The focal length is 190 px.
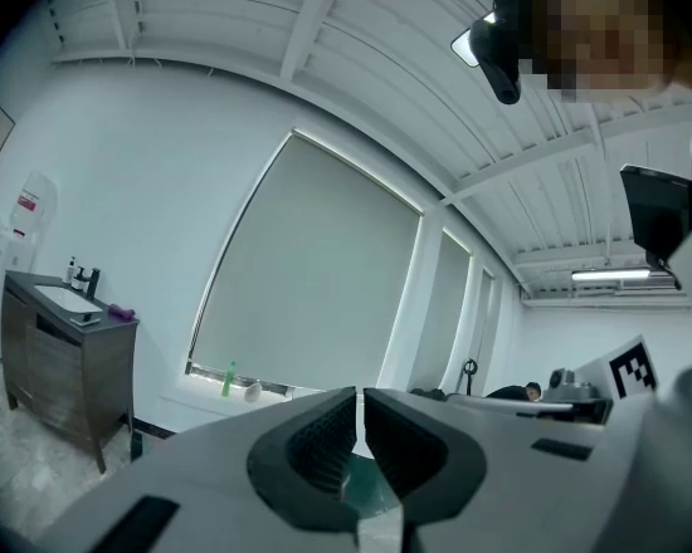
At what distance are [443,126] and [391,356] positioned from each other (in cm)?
220.2

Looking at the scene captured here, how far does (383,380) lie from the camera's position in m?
1.626

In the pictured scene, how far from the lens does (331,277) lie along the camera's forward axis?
5.108 feet

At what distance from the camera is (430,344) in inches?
75.87

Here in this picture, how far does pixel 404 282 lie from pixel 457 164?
1.390 m

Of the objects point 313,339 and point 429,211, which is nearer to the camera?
point 313,339

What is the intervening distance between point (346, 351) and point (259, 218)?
4.198 ft

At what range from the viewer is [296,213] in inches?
58.78

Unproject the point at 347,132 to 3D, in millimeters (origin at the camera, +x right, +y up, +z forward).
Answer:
(1, 1368, 1592)

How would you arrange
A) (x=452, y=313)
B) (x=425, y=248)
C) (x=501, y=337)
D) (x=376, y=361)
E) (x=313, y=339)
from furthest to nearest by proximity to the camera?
1. (x=501, y=337)
2. (x=452, y=313)
3. (x=425, y=248)
4. (x=376, y=361)
5. (x=313, y=339)

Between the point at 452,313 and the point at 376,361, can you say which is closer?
the point at 376,361

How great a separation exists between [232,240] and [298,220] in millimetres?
527

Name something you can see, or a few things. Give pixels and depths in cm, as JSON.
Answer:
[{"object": "green bottle", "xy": [228, 377], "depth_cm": 105.6}, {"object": "drawn grey blind", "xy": [310, 270], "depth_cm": 148.9}]

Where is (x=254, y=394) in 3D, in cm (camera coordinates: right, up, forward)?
(-64.9, -80.5, 112.1)

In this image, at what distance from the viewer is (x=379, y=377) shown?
1.644 metres

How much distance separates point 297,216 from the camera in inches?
58.82

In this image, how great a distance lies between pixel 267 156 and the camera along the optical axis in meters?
1.286

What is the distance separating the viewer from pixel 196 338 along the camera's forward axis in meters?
1.110
